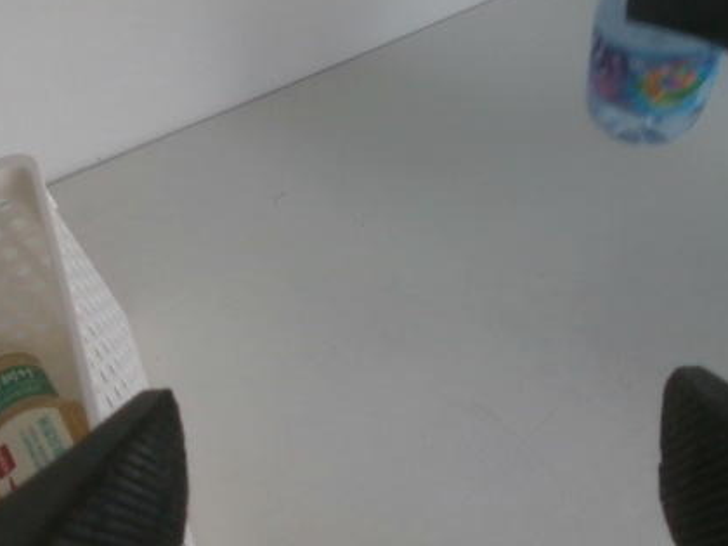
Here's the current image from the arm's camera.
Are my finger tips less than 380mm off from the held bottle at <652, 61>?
Yes
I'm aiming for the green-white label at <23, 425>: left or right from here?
That's left.
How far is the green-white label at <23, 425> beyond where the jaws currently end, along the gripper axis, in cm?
The green-white label at <23, 425> is 24.8cm ahead.
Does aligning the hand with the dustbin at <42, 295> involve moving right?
No
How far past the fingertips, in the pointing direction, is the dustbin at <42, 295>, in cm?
35.2cm.
